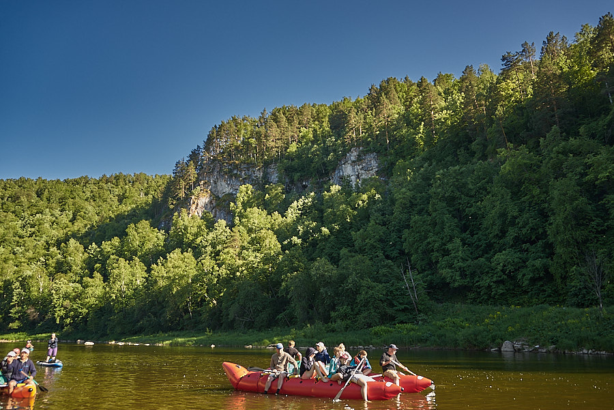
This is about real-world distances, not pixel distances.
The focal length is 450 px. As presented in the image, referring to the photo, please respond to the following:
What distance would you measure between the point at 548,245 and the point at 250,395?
38458mm

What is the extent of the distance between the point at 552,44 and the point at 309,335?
227 feet

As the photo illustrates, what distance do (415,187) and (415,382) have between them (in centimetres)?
5213

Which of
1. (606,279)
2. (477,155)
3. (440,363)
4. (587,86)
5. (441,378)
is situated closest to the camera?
(441,378)

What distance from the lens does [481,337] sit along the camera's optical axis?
34.5m

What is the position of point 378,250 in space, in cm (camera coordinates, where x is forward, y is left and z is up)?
(5934, -958, -599)

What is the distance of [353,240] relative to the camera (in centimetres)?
6500

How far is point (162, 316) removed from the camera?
70062 mm

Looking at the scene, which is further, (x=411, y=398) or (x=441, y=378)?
(x=441, y=378)

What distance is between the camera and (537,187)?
4631 centimetres

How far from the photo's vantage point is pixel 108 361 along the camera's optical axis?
3109 centimetres

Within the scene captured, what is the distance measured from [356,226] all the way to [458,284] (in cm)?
2350

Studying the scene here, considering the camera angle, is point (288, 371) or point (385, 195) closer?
point (288, 371)

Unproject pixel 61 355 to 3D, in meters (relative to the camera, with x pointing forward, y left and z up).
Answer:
(37.19, 20.51, -12.57)

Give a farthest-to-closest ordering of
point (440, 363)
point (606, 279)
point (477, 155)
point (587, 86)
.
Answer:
1. point (477, 155)
2. point (587, 86)
3. point (606, 279)
4. point (440, 363)

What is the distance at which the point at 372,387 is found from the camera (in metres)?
15.0

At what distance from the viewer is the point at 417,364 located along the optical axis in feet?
83.3

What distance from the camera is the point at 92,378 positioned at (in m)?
20.8

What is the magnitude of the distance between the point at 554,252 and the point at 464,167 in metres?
20.6

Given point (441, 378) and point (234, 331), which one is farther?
point (234, 331)

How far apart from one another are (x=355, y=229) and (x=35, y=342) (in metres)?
50.7

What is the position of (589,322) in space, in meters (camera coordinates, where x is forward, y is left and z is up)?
(30.36, -19.25, -7.99)

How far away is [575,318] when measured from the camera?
3184 centimetres
